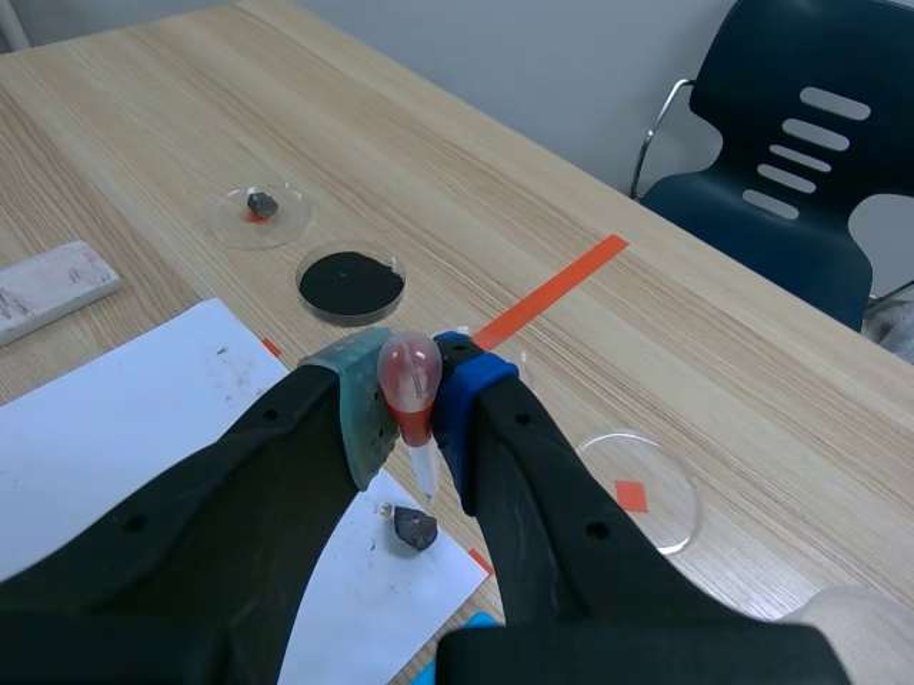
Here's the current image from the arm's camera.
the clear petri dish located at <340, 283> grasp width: 3.5 inches.
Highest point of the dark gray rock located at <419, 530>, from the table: 0.8 inches.
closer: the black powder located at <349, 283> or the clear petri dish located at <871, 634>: The clear petri dish.
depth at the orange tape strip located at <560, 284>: 19.4 inches.
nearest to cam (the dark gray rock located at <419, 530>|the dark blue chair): The dark gray rock.
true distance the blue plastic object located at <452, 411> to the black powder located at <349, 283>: 15.0 inches.
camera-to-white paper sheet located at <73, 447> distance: 13.9 inches.
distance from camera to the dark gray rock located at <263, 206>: 19.6 inches.
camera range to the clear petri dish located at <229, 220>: 19.7 inches.
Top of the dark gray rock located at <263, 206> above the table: 0.9 inches.
